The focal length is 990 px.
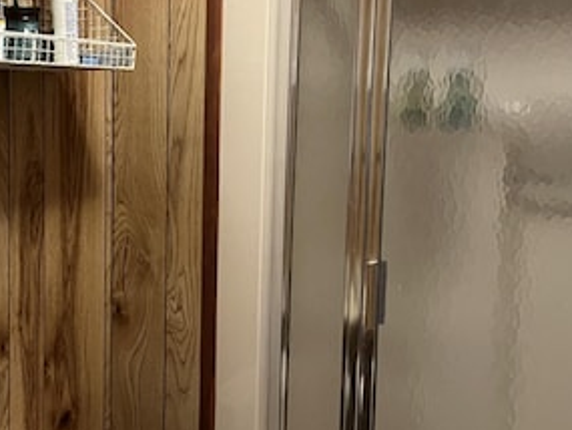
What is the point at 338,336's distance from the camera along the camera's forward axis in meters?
2.11

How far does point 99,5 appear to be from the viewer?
6.65 ft

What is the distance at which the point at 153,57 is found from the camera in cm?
201

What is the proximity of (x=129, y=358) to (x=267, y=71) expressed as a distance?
693 millimetres

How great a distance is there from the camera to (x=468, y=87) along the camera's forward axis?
6.82ft

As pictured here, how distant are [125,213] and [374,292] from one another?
1.81 ft

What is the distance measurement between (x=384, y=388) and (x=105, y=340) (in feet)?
2.01

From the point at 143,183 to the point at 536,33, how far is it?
86 centimetres

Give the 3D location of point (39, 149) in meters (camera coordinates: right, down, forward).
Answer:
(-0.48, -0.13, 1.89)

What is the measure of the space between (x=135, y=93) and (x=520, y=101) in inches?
31.4

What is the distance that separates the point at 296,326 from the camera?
2.07m

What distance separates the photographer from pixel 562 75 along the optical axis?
2072 millimetres

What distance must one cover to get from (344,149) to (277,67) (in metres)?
0.25

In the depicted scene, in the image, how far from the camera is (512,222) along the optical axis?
2.12 m

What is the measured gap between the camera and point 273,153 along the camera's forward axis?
1.94 m

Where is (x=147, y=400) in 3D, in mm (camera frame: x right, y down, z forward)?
(-298, 399, 2102)

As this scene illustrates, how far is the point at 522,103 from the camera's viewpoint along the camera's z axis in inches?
81.9

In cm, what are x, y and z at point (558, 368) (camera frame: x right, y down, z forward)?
(58, 33, 216)
